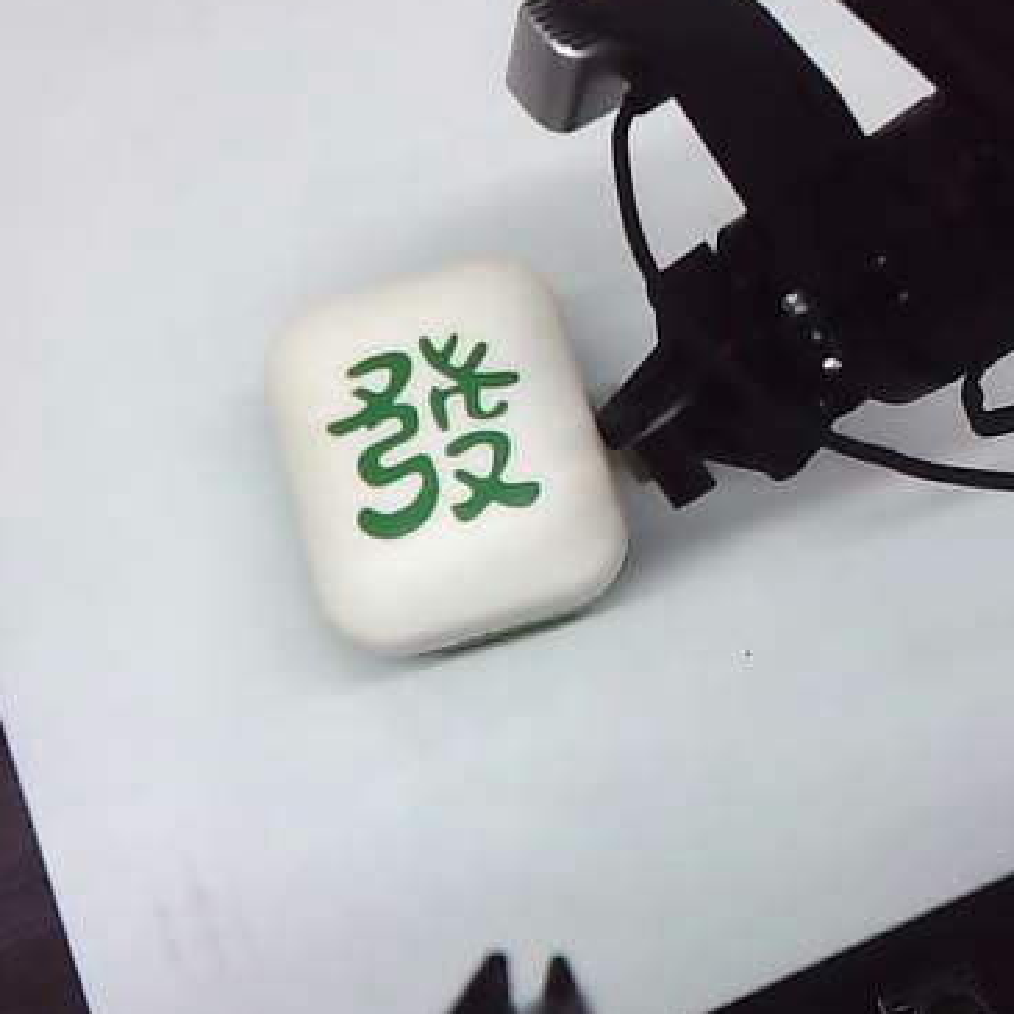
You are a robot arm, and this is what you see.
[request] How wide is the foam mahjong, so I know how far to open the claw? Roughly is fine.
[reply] 84 mm.
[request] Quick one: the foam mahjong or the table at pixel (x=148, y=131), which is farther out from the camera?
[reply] The table.
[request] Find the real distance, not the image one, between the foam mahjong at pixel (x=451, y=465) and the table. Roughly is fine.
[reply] 181 mm.
